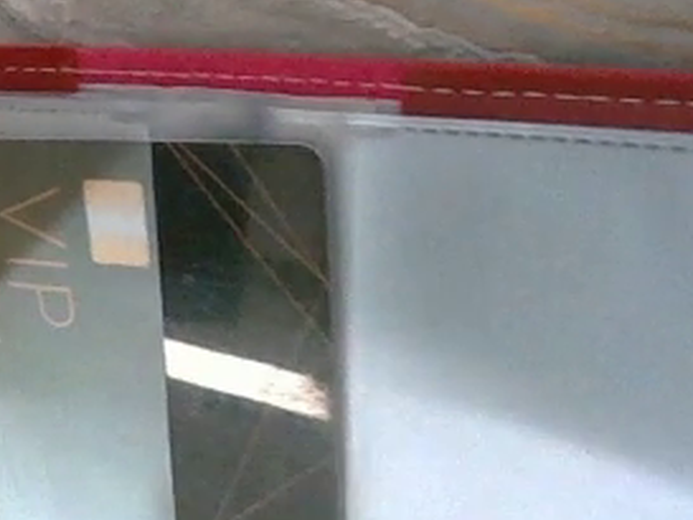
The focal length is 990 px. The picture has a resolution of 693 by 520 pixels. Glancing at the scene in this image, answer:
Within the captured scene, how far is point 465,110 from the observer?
10.7cm

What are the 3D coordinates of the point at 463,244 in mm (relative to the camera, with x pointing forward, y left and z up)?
(111, -12, 2)

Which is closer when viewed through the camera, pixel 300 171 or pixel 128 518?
pixel 300 171

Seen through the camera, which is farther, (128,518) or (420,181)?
(128,518)

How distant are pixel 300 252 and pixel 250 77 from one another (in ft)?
0.070

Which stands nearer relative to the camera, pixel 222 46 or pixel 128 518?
pixel 222 46

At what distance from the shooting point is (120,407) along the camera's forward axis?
0.132 meters

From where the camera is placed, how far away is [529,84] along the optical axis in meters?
0.106

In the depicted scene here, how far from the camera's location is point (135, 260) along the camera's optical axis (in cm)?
12.4

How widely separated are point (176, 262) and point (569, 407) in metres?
0.048

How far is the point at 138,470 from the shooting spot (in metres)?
0.135

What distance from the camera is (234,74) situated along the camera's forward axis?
11.6 cm

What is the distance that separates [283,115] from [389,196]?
15 millimetres

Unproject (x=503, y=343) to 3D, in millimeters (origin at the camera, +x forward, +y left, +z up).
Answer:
(113, -17, -9)

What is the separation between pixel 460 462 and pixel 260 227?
0.036 metres

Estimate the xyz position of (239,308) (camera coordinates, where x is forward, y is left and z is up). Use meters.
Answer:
(0.122, 0.013, -0.006)

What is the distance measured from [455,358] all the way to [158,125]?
0.044m

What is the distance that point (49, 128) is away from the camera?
122 millimetres

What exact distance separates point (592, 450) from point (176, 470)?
53 millimetres

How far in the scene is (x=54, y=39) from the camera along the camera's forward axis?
0.410 ft

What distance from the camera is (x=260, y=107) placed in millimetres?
115
